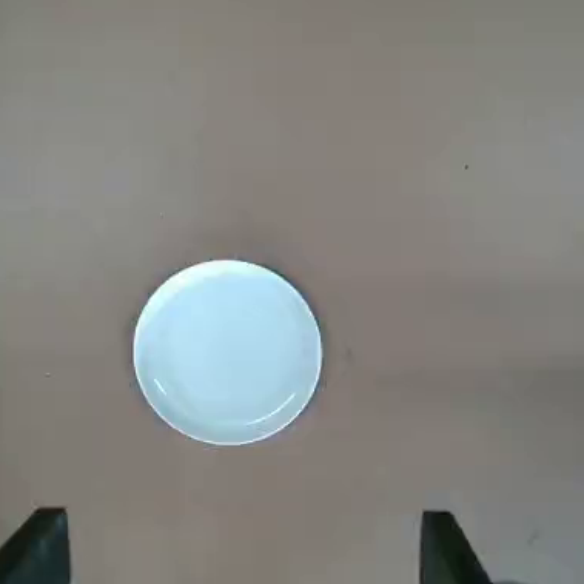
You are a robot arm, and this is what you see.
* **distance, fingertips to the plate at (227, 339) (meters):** 0.441
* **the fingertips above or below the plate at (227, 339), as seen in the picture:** below
